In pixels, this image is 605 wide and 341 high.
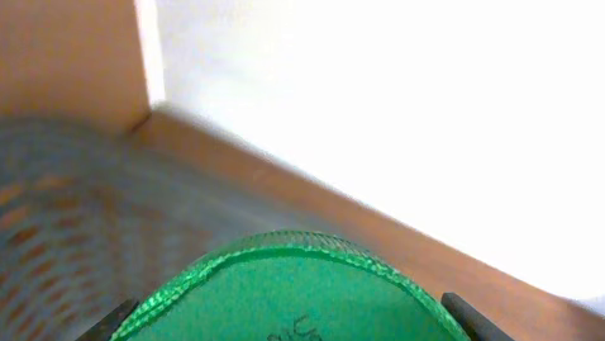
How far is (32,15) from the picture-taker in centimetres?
44.2

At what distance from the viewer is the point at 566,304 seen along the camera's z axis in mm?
603

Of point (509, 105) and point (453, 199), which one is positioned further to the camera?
point (453, 199)

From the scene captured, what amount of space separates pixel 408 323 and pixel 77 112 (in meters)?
0.591

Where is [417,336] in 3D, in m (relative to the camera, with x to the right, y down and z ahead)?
(0.018, 0.027, 0.066)

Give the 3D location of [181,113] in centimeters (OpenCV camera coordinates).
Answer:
(-20.5, -9.6, 69.4)

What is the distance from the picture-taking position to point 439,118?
1.696 ft

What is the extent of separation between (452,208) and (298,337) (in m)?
0.584

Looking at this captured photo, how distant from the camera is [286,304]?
0.208 feet

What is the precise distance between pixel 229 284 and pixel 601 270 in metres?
0.667

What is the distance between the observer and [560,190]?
0.514 m

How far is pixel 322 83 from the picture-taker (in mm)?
555

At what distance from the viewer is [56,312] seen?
36.3cm

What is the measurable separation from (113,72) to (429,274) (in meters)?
0.537

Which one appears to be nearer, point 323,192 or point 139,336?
point 139,336

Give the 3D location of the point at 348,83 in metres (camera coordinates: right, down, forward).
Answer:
(0.060, -0.113, 0.538)

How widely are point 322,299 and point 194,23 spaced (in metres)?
0.581

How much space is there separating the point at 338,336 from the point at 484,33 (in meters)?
0.446

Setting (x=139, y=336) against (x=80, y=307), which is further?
(x=80, y=307)

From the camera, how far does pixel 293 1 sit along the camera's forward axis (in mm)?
498

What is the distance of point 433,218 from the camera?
2.067 ft

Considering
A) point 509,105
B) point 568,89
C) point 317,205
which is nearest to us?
point 568,89

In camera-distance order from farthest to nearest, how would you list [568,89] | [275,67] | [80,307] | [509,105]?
[275,67] → [509,105] → [568,89] → [80,307]
